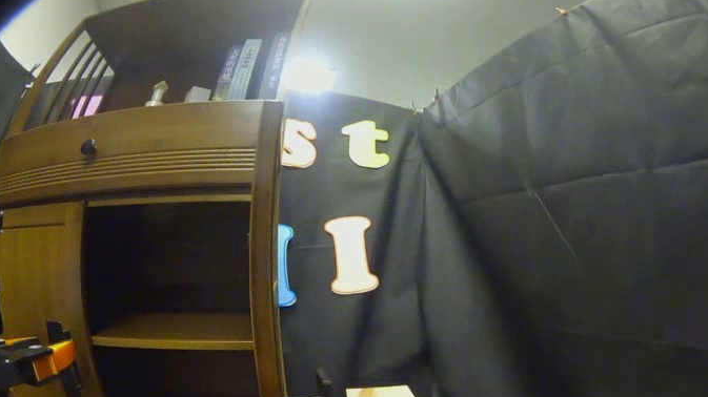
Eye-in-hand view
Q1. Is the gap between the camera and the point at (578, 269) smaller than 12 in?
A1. no

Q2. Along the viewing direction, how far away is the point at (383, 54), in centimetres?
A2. around 159.7 cm

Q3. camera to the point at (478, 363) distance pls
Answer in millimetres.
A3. around 849 mm

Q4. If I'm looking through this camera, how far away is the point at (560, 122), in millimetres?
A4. around 690 mm

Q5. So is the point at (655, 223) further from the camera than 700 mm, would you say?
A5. no

